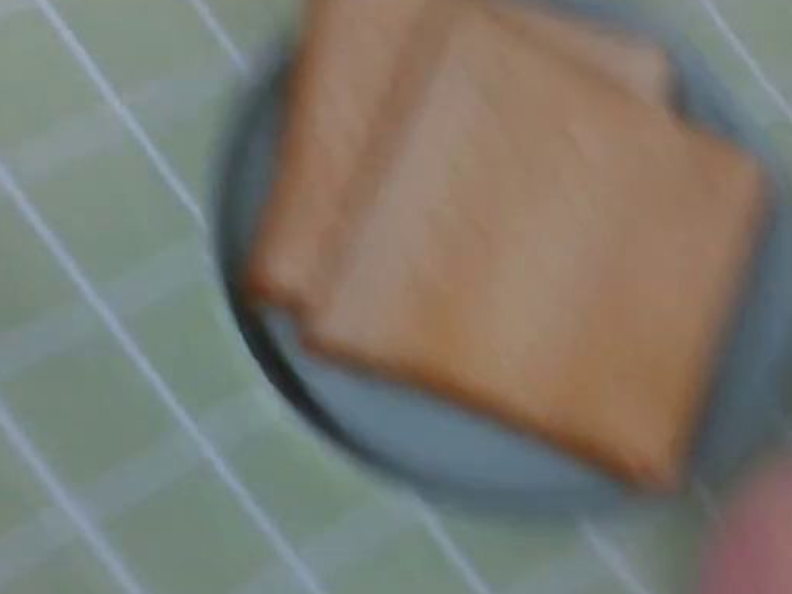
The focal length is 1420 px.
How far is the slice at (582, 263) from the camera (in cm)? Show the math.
Physical size: about 11.1 cm
Edges: (385, 173), (722, 327)
Size in the image = sqrt((722 - 385)^2 + (327 - 173)^2) = 371 px
Distance = focal length * physical size / size in the image = 1420 * 11.1 / 371 = 42.5 cm
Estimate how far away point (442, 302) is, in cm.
40.5
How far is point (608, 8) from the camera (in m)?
0.48
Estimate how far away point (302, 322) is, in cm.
40.5
